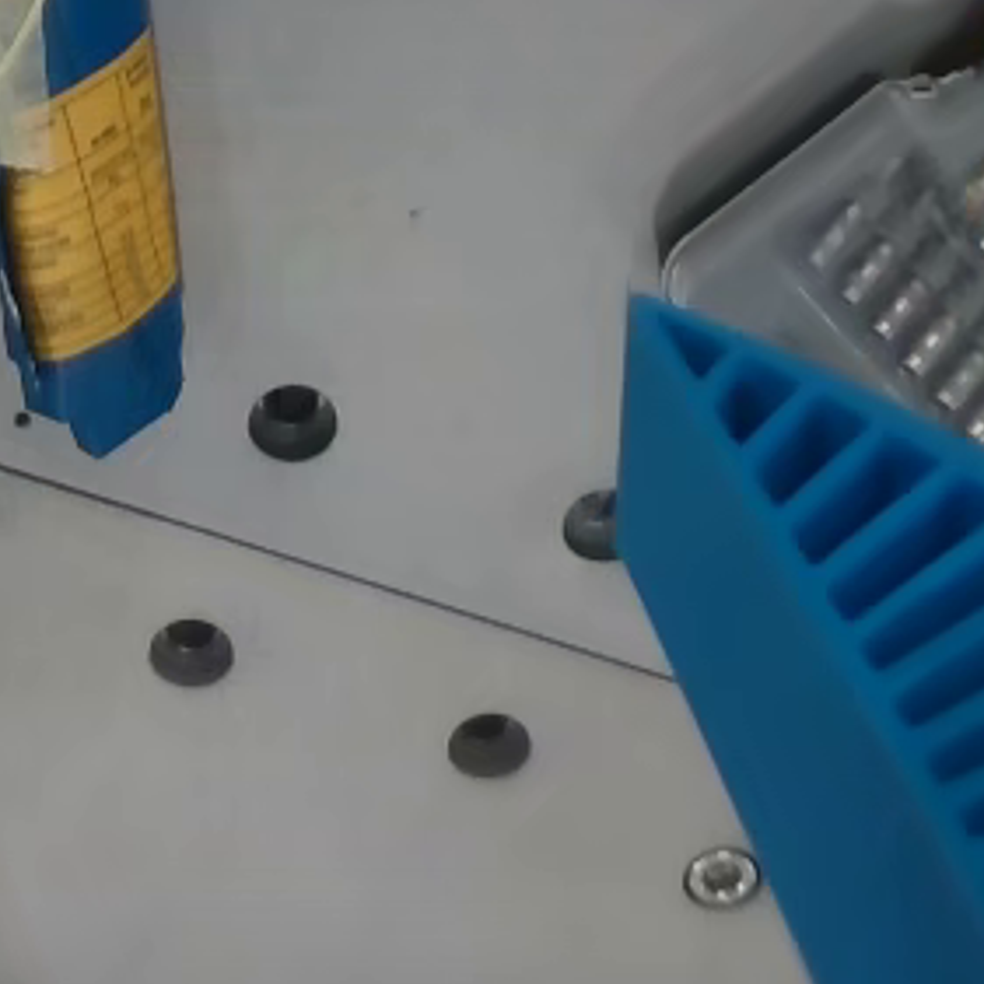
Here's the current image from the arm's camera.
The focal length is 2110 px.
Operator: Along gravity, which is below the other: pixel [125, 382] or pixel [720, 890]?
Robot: pixel [720, 890]
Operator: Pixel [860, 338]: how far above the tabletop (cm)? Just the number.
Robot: 2.1
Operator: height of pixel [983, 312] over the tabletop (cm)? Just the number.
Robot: 2.0
